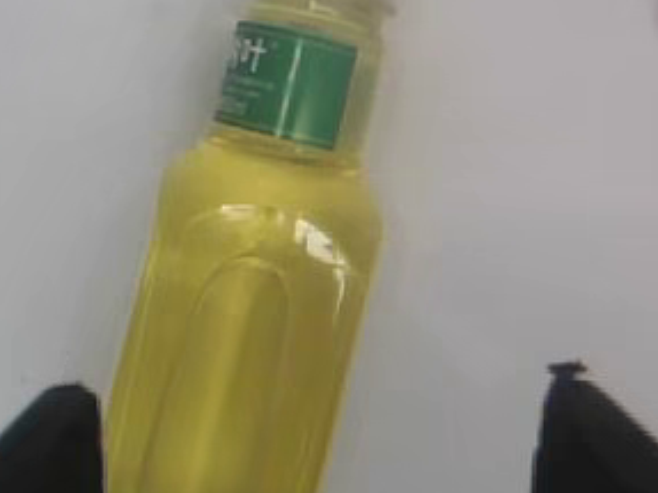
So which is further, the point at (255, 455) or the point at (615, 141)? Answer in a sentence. The point at (615, 141) sits farther back.
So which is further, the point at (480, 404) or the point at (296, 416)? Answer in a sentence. The point at (480, 404) sits farther back.
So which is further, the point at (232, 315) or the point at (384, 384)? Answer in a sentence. The point at (384, 384) sits farther back.
